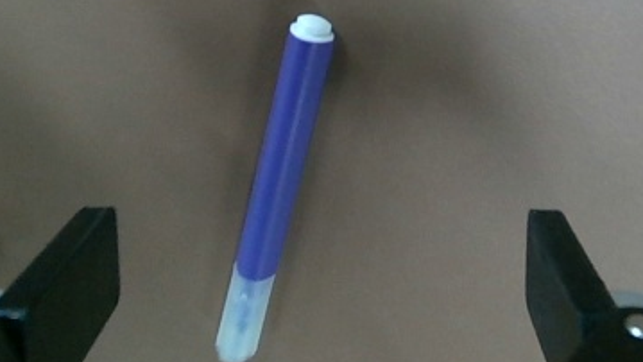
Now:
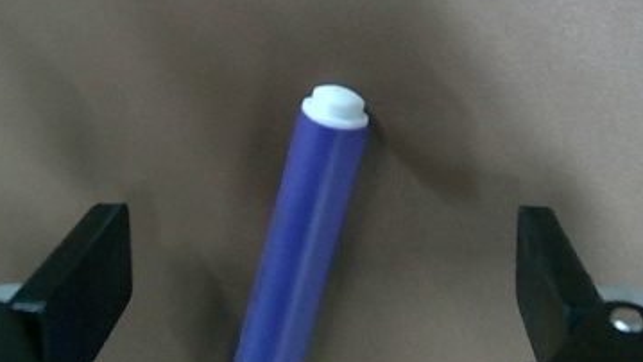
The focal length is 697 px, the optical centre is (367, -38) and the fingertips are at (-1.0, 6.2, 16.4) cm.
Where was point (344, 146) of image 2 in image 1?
[317, 57]
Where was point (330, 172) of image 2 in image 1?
[307, 78]
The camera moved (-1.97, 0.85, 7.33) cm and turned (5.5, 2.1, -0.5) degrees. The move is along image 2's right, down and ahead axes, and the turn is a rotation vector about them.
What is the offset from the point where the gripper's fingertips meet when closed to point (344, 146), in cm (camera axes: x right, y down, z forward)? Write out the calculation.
Match in image 1: (317, 57)
Lens distortion: small
Corrected for the turn = (317, 57) rotated by (-5.5, -2.1, 0.5) degrees = (289, 126)
Parallax in x = 289 - 344 = -55 px
Pixels from centre = 289 - 367 = -78 px
Depth = (focal length × move right - pixels from centre × move ahead) / parallax = (697 × (-1.97) - (-78) × 7.33) / (-55) = (-1373.09 - (-571.74)) / (-55) = -801.35 / (-55) = 14.6 cm
Right of the camera = (x - centre x) × depth / focal length = (344 - 367) × 14.6 / 697 = -0.5 cm
Down from the camera = (y - centre y) × depth / focal length = (146 - (-38)) × 14.6 / 697 = 3.9 cm
Offset = (right, down, depth) - fingertips = (-0.5, 3.9, 14.6) - (-1.0, 6.2, 16.4) = (0.5, -2.3, -1.8) cm
Between the fingers? no
